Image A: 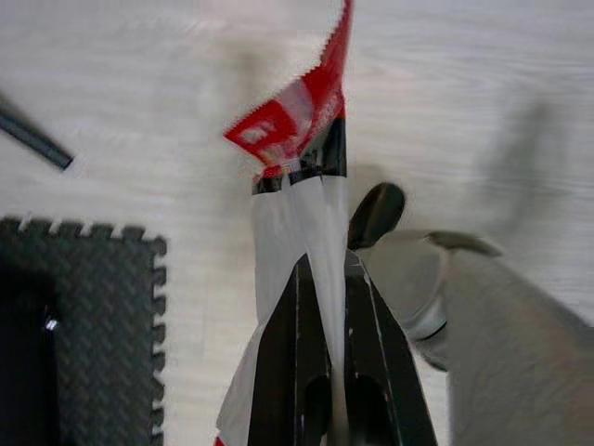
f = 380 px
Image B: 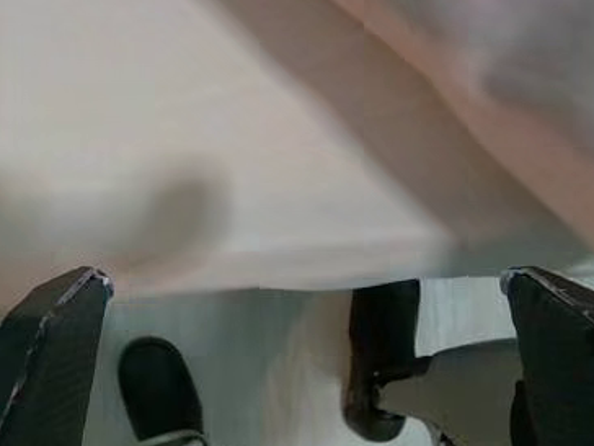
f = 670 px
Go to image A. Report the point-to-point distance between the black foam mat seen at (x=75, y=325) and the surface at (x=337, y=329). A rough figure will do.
They're about 683 millimeters apart.
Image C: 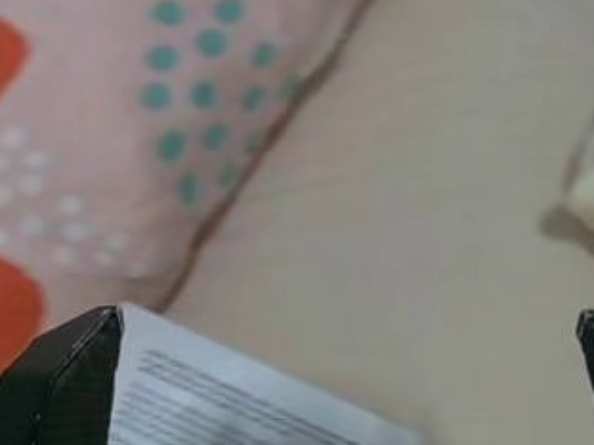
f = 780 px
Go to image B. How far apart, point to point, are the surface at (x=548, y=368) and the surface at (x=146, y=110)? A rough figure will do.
The distance is about 173 millimeters.
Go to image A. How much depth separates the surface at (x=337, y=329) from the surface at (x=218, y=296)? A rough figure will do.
It's 559 millimeters deeper.
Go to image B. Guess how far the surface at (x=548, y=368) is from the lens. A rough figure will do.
98 millimeters from the camera.
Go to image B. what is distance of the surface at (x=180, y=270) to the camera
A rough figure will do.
Somewhere near 251 millimeters.
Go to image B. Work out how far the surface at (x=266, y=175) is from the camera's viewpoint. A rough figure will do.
The camera is 244 millimeters from the surface at (x=266, y=175).
